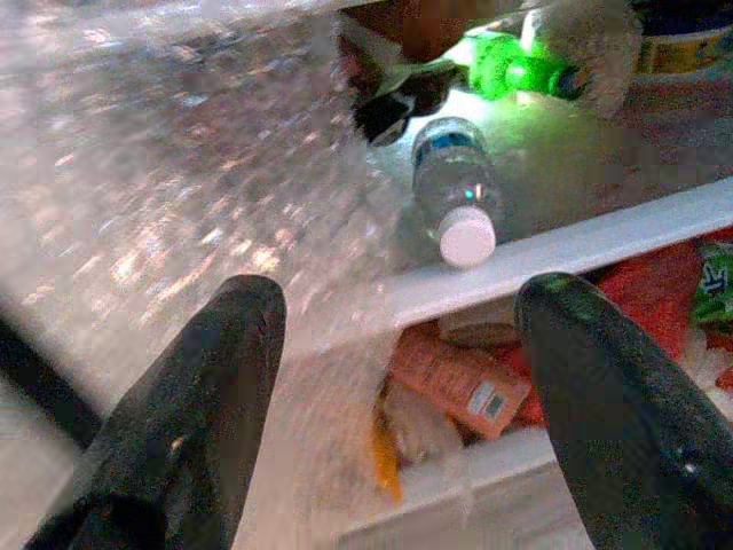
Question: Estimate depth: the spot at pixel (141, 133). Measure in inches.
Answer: 5.1 in

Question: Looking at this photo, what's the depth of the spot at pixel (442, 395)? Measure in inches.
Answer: 16.1 in

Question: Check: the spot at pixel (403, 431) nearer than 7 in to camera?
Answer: no

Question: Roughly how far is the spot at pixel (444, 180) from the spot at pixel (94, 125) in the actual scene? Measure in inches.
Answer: 8.3 in

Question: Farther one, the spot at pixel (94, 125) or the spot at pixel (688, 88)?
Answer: the spot at pixel (688, 88)

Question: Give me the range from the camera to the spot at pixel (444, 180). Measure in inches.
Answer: 11.6 in

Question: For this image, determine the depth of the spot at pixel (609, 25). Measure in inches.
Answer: 16.5 in

